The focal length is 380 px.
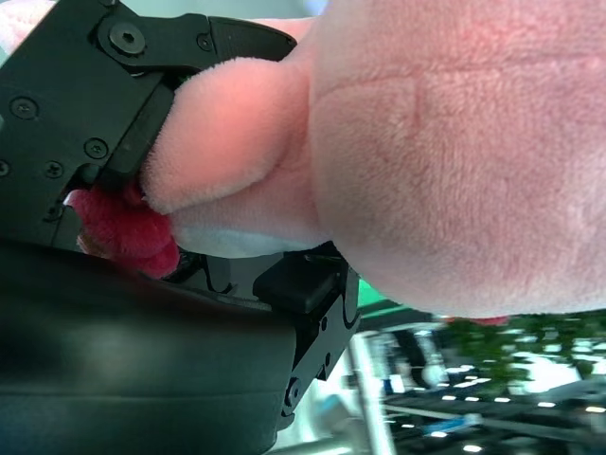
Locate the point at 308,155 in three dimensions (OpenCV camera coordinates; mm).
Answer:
(1, -17, 83)

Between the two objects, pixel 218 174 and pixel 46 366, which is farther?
pixel 218 174

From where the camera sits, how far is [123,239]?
0.280 ft

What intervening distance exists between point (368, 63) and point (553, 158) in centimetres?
3.7

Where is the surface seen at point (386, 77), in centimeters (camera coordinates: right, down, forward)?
(1.5, -2.9, 7.0)

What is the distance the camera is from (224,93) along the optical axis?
0.076m

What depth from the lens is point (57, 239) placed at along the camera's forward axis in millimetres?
65

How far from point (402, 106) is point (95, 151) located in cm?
5.8

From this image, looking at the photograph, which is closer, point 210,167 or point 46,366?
point 46,366

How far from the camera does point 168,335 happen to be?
0.204 feet

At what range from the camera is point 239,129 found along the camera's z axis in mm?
77

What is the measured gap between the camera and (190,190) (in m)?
0.080

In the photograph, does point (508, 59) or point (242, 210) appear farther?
point (242, 210)

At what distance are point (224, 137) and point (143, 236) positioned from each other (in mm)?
31

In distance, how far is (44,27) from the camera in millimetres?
63

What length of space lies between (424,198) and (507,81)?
24 millimetres

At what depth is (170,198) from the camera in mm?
81

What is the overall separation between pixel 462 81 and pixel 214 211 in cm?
6.1

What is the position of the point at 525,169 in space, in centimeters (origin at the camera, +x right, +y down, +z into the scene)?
(3.9, -1.1, 6.6)

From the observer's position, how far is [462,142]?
67 mm
